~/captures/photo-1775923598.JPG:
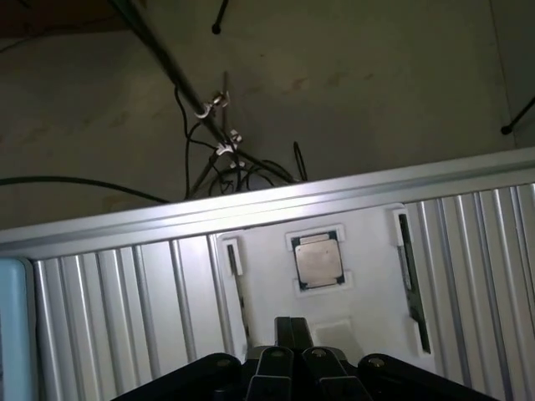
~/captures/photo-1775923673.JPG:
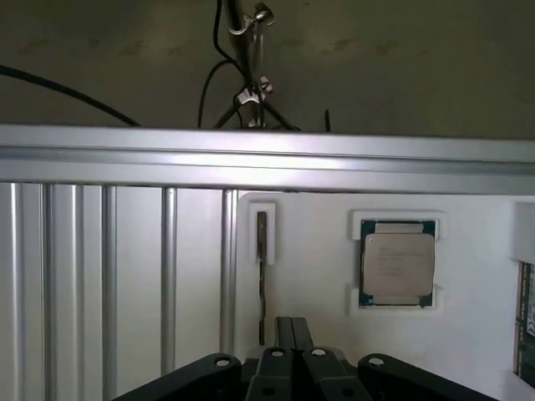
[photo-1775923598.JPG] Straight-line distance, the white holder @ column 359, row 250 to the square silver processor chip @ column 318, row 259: 5 cm.
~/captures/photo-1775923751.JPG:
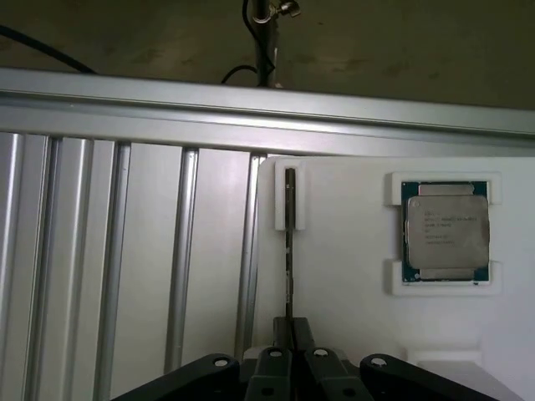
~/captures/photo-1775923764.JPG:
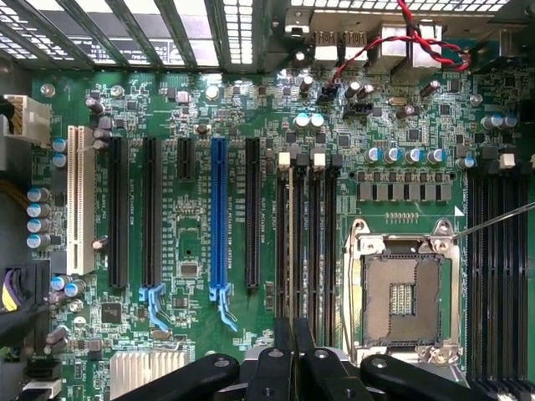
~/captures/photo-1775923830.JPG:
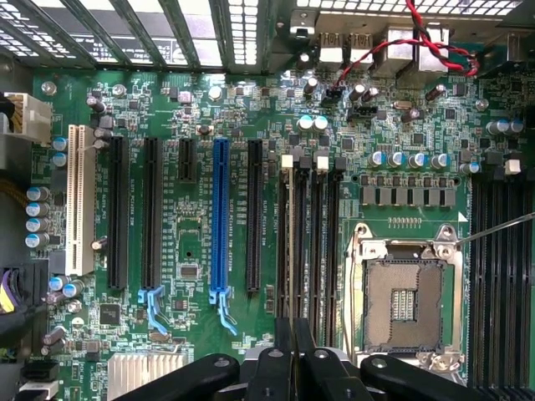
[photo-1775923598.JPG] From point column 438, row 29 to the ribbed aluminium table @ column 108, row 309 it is 142 cm.
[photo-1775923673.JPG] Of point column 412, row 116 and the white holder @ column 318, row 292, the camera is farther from point column 412, row 116.
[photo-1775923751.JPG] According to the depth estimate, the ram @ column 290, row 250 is 17 cm from the camera.
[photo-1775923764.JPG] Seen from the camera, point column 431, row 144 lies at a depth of 22 cm.
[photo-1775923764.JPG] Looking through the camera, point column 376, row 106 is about 21 cm away.
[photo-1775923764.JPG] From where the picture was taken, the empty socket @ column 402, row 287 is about 21 cm away.
